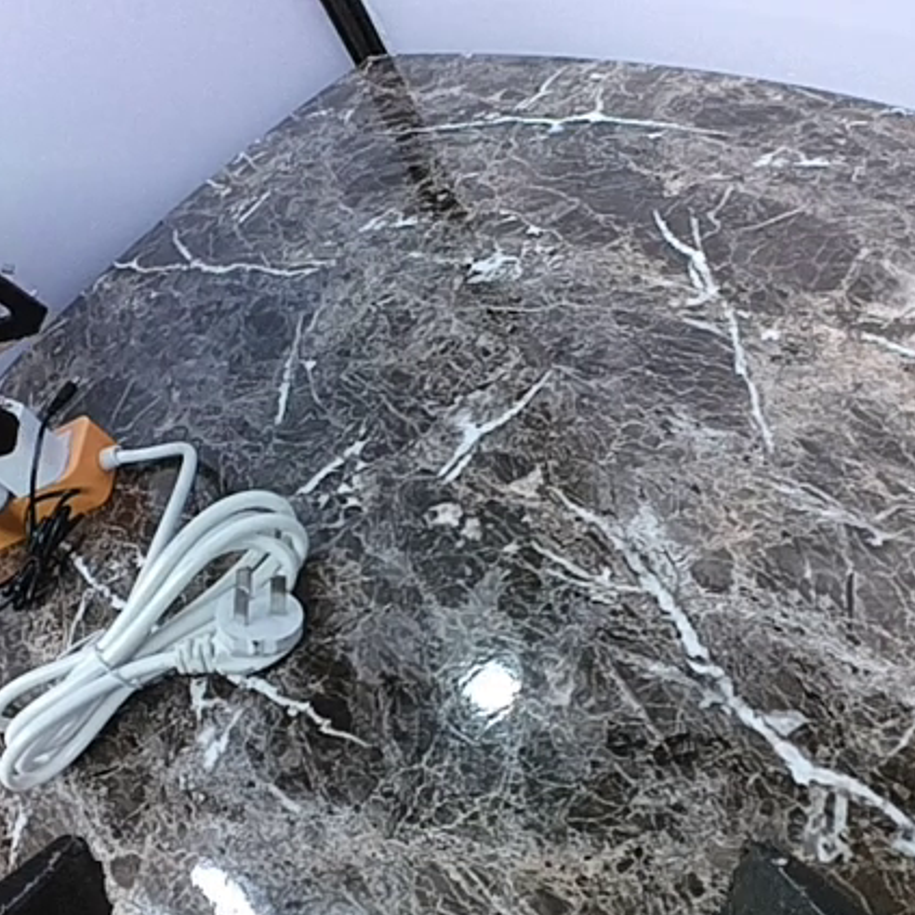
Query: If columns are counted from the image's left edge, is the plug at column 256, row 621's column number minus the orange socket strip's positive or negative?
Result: positive
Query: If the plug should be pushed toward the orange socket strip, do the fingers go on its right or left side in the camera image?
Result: right
